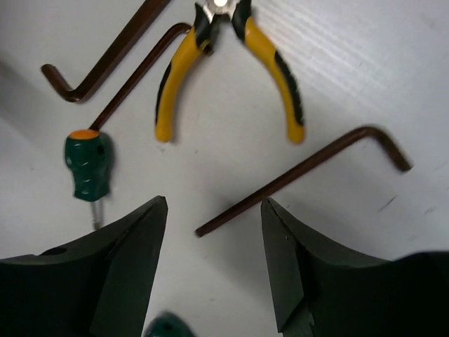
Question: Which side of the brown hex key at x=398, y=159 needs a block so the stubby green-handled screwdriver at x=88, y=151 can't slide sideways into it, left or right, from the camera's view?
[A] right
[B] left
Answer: B

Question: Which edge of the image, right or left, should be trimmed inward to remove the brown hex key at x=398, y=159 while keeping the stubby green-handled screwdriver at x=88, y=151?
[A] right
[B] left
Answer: A

